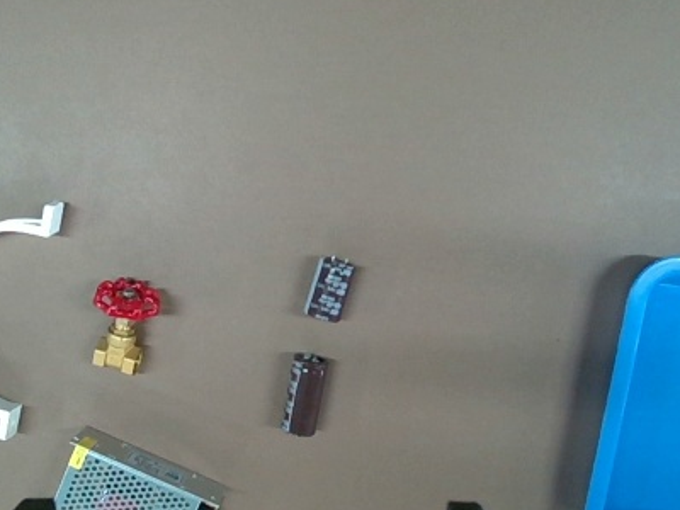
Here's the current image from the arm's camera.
Operator: i need the depth for the spot at pixel (x=63, y=439)
In inches, please. Number only.
Robot: 21.1
Operator: Give the 3D distance separating the spot at pixel (x=490, y=442) and the spot at pixel (x=543, y=463). In inches, please. Number only.
Robot: 1.9
Operator: How far is the spot at pixel (x=490, y=442) from where the picture was taken, in inches? Number only.
Robot: 21.6
Operator: Camera-to-spot at pixel (x=543, y=463) range, in inches? Number only.
Robot: 21.8
Operator: Is the separation between the spot at pixel (x=483, y=77) and the camera under 10 in?
Robot: No
Operator: I'm wondering how far the spot at pixel (x=481, y=43) is from the spot at pixel (x=84, y=425). In inches, please. Number only.
Robot: 17.6
Operator: Judging from the image, how far is the spot at pixel (x=63, y=439) from the spot at pixel (x=412, y=170), in inches? Number only.
Robot: 14.4
Operator: How much distance separates the camera from the spot at pixel (x=84, y=425), in inches? Number only.
Robot: 21.1
